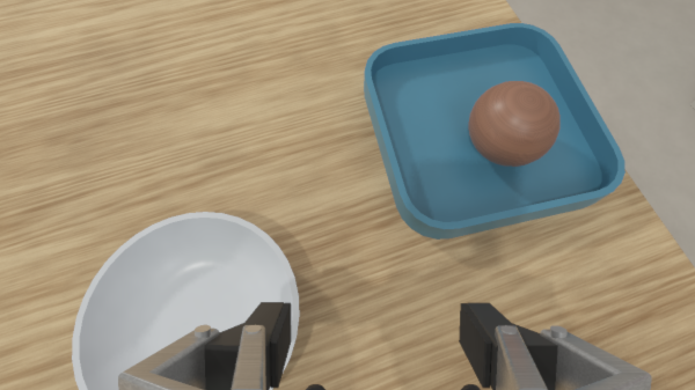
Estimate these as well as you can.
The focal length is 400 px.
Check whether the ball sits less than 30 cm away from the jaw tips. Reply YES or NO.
YES

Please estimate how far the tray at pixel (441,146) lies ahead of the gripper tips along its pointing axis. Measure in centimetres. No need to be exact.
11 cm

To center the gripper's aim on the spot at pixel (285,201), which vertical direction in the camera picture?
up

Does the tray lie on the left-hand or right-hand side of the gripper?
right

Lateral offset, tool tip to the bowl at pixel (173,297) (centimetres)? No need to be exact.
left: 10 cm

